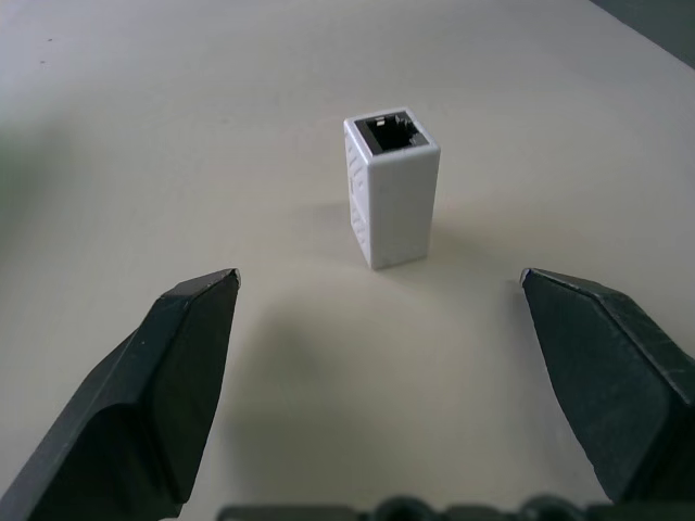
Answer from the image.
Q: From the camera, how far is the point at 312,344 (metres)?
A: 0.101 m
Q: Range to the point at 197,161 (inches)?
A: 5.8 in
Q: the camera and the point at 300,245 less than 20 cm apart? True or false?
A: true
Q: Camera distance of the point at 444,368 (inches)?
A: 3.8 in
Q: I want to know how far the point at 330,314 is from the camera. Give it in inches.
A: 4.2 in
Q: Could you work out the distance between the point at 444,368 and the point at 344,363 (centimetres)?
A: 2.2 cm
